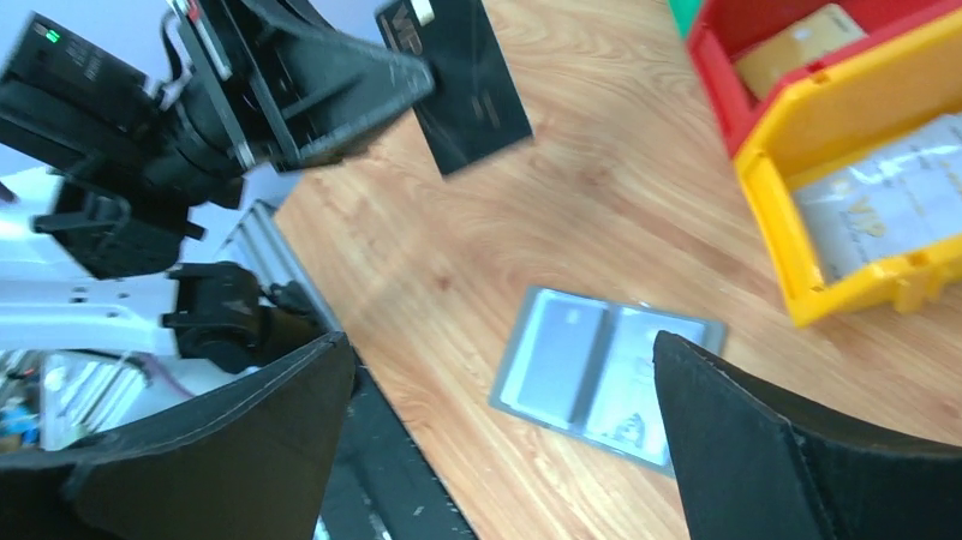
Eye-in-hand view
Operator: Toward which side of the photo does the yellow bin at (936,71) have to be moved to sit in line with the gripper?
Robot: left
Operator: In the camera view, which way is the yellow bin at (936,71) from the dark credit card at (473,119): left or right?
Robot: right
